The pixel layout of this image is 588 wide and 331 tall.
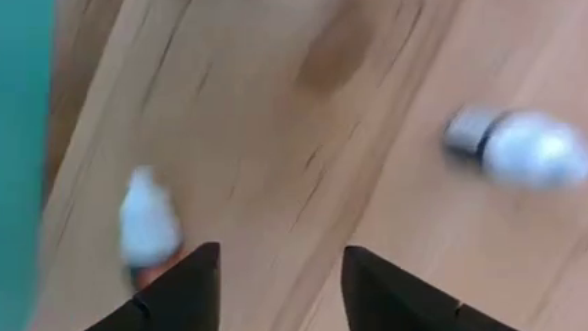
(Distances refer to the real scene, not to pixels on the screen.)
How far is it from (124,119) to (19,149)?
3.5 cm

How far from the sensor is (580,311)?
17.5cm

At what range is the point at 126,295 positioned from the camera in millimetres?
149

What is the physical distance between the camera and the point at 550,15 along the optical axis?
0.15 metres

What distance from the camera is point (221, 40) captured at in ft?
0.45

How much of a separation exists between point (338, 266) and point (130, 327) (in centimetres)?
10.5

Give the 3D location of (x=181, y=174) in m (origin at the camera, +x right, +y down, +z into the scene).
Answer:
(-0.037, 0.003, 0.144)

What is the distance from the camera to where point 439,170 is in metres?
0.16

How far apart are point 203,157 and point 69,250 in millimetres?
56

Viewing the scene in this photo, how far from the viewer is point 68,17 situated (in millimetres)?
130

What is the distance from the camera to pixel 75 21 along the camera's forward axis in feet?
0.43

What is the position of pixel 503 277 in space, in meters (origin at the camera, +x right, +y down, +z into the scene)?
(0.076, 0.041, 0.168)

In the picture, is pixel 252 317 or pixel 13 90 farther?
pixel 252 317

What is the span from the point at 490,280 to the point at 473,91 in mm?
69

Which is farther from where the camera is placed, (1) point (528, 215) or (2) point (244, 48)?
(1) point (528, 215)

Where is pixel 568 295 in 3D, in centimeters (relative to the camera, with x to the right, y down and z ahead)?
(10.2, 4.9, 17.3)

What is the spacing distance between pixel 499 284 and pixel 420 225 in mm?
39

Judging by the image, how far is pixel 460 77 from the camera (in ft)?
0.50

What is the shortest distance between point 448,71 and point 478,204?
0.05 metres

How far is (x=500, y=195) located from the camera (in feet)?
0.53

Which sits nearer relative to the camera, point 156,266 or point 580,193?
point 156,266
